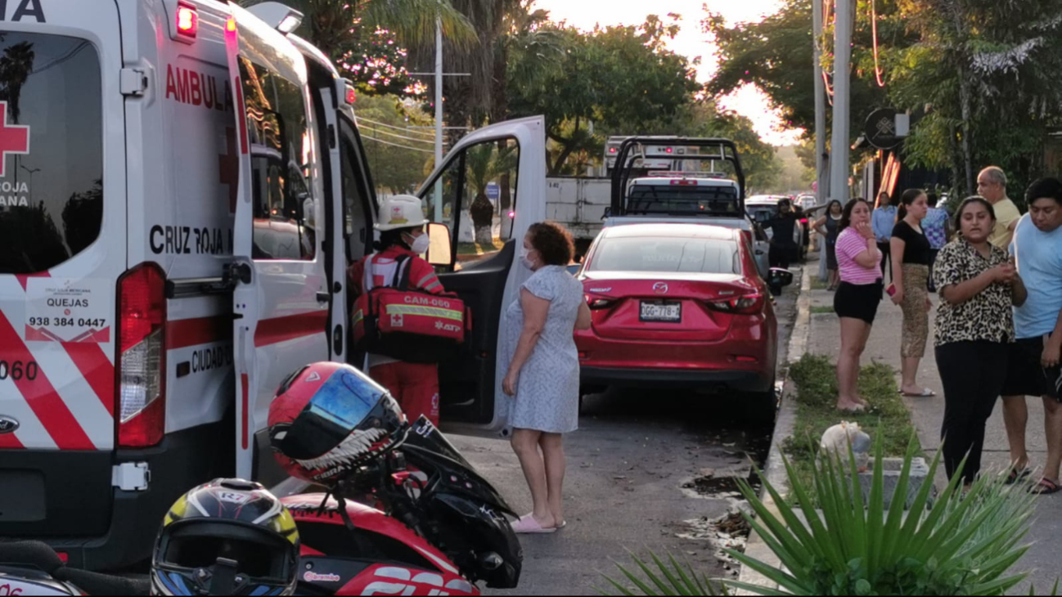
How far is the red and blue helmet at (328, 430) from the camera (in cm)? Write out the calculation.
Opposite edges: (275, 459), (388, 390)
Real size: about 31.6 cm
Size in pixels = sqrt((388 - 275)^2 + (459 - 390)^2) = 132 px
Focal length: about 1320 px
Distance = focal length * real size / size in pixels = 1320 * 31.6 / 132 = 316.0 cm
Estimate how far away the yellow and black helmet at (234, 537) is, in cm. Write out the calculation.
Opposite edges: (155, 543), (301, 544)
Real size: about 30.9 cm
Size in pixels = sqrt((301 - 155)^2 + (544 - 543)^2) = 146 px
Distance = focal length * real size / size in pixels = 1320 * 30.9 / 146 = 279.4 cm
